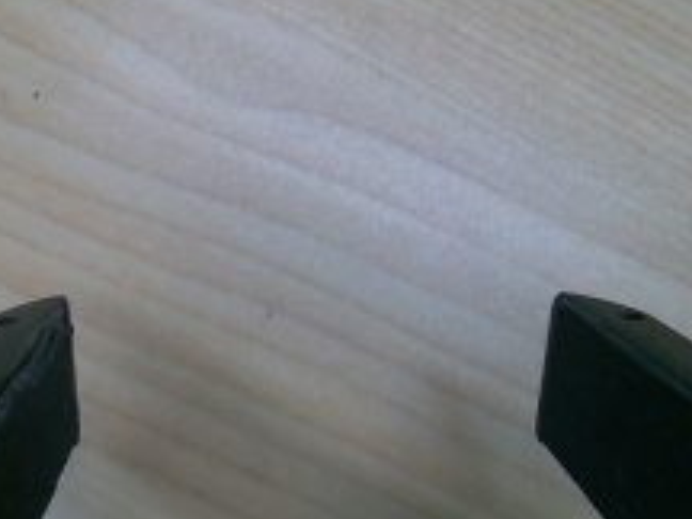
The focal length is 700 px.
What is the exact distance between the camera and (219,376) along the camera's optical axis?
119mm

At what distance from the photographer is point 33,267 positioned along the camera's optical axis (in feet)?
0.388

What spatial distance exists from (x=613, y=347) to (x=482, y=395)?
0.137ft

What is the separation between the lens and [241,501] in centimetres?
11.4

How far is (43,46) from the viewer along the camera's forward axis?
0.129 metres

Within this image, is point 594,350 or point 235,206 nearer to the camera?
point 594,350

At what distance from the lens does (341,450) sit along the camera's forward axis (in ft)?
0.390

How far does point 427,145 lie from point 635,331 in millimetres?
59

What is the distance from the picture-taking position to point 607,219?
0.446 ft

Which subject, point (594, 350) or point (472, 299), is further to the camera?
point (472, 299)

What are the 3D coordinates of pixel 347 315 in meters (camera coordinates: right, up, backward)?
(0.000, -0.010, -0.125)

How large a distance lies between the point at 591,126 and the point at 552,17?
0.077ft

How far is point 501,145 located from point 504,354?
39mm

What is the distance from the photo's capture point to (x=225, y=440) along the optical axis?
4.59 inches

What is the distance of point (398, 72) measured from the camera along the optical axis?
0.452ft

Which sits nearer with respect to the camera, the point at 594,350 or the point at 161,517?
the point at 594,350

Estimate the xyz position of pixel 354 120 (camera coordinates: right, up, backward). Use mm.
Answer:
(1, 26, -134)

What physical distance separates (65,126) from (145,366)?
48mm

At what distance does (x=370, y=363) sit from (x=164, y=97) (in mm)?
62

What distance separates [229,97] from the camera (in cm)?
13.2

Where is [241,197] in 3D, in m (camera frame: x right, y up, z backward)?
(-0.019, 0.011, -0.127)
